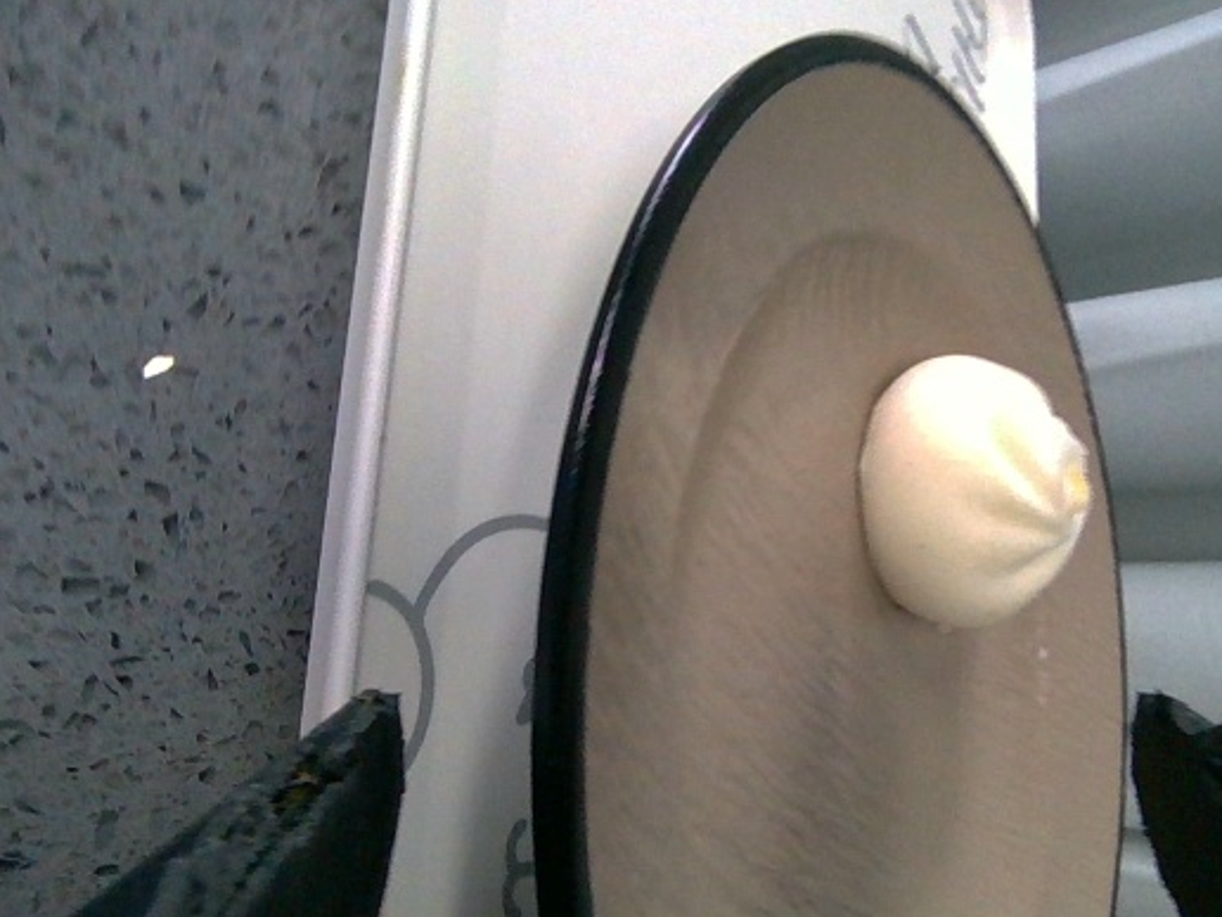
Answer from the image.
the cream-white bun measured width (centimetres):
4.5
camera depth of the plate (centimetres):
18.3
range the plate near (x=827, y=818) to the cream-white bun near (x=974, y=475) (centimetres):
7.2
